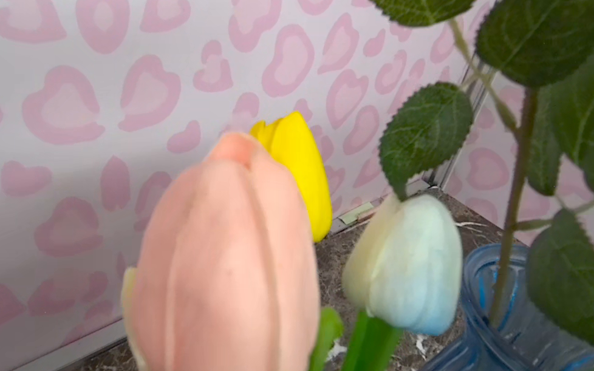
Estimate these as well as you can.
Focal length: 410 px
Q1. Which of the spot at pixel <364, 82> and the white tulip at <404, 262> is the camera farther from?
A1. the spot at pixel <364, 82>

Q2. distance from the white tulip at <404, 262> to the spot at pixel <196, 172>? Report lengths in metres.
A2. around 0.079 m

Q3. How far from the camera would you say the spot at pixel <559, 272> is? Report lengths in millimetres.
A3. around 139 mm

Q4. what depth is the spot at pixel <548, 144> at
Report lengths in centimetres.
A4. around 15.2 cm

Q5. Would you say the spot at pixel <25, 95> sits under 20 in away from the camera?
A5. yes

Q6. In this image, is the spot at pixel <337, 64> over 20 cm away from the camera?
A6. yes

